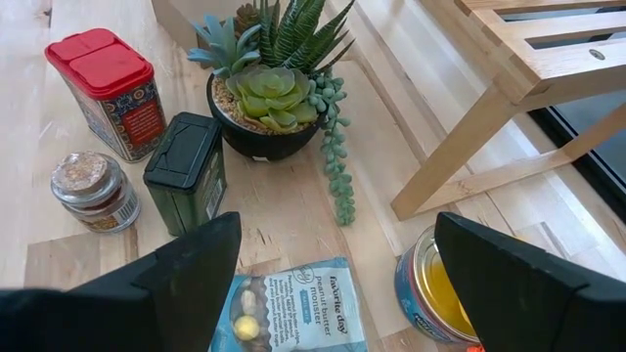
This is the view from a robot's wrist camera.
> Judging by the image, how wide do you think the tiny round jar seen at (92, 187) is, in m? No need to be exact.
0.04 meters
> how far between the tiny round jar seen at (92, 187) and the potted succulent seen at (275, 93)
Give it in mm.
138 millimeters
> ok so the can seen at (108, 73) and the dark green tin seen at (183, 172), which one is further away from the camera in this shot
the can
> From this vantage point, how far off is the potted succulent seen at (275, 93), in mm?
242 millimeters
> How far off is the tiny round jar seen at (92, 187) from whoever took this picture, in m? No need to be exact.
0.20 meters
